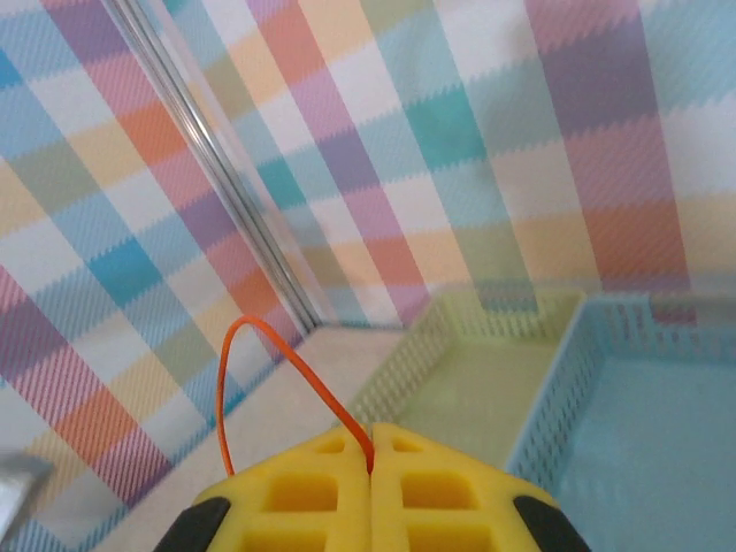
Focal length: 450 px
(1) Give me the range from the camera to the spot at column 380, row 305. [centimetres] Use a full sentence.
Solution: From the lens, the spot at column 380, row 305 is about 82.4cm away.
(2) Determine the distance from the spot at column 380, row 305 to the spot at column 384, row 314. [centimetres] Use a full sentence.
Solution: The Euclidean distance from the spot at column 380, row 305 to the spot at column 384, row 314 measures 2.0cm.
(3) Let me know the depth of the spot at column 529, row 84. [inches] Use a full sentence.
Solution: The spot at column 529, row 84 has a depth from the camera of 18.1in.
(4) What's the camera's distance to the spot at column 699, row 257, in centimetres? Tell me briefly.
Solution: The depth of the spot at column 699, row 257 is 45.5cm.
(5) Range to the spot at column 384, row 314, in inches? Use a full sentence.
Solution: In this image, the depth of the spot at column 384, row 314 is roughly 32.7in.
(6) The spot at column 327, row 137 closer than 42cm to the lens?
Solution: No.
